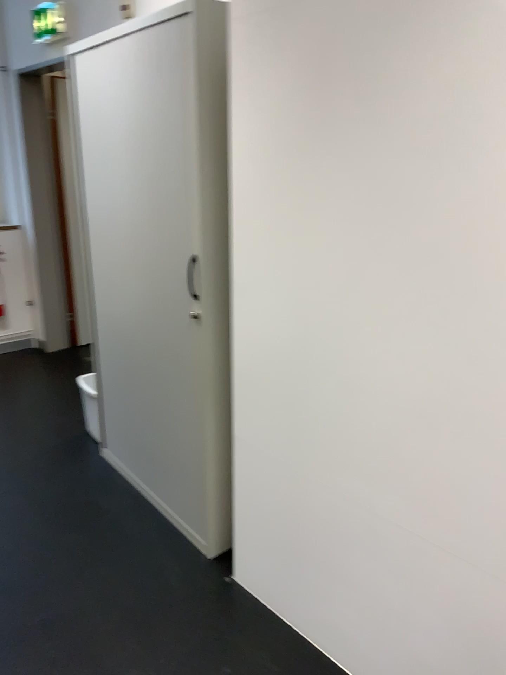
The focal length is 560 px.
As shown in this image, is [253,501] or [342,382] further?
[253,501]

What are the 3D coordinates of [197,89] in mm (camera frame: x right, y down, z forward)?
(-164, -724, 1689)

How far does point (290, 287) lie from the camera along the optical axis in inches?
60.4

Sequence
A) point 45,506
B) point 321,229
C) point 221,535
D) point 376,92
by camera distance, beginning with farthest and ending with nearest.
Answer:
point 45,506 → point 221,535 → point 321,229 → point 376,92

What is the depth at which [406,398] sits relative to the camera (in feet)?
4.32

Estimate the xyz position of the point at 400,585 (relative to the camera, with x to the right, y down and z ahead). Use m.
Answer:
(0.38, 0.65, 1.44)

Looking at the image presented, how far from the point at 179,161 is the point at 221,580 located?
1.46 m

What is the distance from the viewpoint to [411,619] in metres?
1.43

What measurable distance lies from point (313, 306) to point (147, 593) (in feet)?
3.99

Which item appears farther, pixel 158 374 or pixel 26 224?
pixel 26 224

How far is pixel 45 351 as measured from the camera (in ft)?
14.3

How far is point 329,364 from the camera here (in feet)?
4.85

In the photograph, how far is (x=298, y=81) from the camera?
4.51 feet

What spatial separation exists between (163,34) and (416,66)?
0.94 meters

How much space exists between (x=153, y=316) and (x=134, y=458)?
2.50 feet

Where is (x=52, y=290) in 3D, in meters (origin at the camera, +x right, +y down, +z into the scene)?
(-1.51, -0.30, 4.24)

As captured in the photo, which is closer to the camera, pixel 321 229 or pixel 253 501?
pixel 321 229

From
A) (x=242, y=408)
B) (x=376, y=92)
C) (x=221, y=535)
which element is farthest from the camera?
(x=221, y=535)

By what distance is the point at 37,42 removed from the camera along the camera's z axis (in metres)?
3.37

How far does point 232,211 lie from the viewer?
1633mm

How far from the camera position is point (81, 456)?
287 centimetres

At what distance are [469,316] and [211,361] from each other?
3.20 ft

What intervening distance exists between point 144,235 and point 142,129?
14.1 inches
